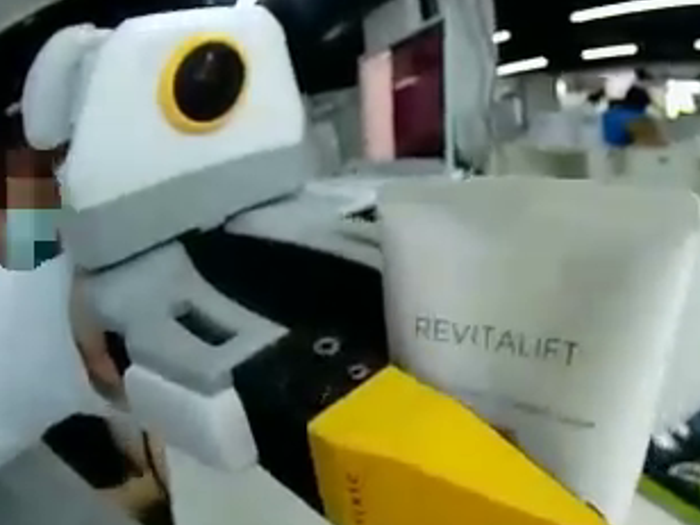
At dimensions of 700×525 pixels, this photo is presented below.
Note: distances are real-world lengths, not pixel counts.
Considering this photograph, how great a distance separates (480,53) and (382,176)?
402.1 centimetres

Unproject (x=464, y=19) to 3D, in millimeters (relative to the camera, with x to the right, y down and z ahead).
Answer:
(855, -2375, 4137)

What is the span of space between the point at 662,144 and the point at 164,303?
305.0cm

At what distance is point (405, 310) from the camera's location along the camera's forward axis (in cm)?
7.9

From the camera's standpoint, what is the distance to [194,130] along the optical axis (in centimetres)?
12.6

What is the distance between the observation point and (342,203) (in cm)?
69.1

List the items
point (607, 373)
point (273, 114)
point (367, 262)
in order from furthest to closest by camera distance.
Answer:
point (273, 114) → point (367, 262) → point (607, 373)

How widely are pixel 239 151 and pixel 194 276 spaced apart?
4.0 cm

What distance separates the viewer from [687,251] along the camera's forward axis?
5.5cm

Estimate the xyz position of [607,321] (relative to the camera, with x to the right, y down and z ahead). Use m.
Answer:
(0.036, 0.007, 0.060)

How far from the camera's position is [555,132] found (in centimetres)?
315.9

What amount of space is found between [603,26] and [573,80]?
67.2cm

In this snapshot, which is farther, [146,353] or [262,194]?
[262,194]

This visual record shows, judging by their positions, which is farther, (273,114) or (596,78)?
(596,78)

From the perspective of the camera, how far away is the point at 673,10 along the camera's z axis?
11.001 ft

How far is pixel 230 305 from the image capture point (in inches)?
4.16

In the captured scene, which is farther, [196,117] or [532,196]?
[196,117]

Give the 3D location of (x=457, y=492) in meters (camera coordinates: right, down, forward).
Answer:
(0.014, 0.032, 0.061)

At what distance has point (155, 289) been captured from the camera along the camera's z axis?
11.4 cm

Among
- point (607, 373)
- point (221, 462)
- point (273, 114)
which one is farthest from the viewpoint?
point (273, 114)

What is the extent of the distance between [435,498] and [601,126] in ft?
10.768

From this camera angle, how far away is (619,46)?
3.867m

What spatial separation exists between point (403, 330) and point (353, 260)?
47 millimetres
